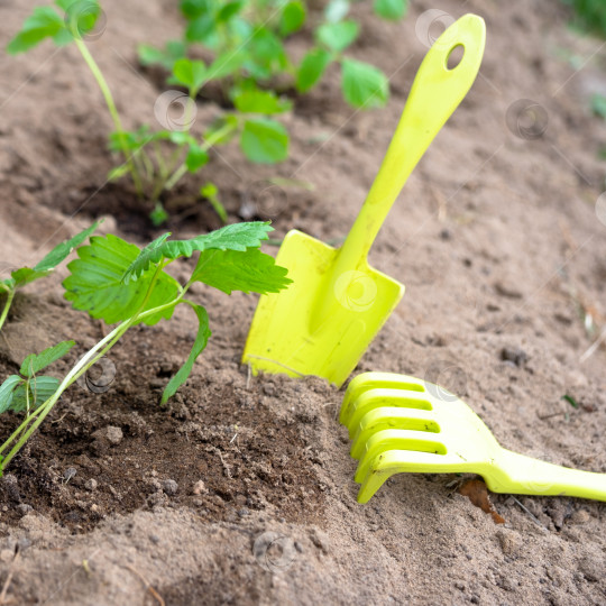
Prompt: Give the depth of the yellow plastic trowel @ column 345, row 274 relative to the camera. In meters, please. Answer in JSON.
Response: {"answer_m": 0.461}

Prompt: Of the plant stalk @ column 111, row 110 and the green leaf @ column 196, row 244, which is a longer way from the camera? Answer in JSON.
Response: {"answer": "plant stalk"}

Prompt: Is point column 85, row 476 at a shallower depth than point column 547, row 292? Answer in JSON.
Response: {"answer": true}

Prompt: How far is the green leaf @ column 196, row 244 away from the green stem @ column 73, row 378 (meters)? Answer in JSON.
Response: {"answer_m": 0.083}

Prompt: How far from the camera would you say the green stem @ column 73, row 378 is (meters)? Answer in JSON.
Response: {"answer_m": 0.410}

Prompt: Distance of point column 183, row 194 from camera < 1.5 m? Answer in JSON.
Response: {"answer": true}

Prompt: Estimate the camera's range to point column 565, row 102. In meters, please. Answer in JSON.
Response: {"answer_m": 0.808}

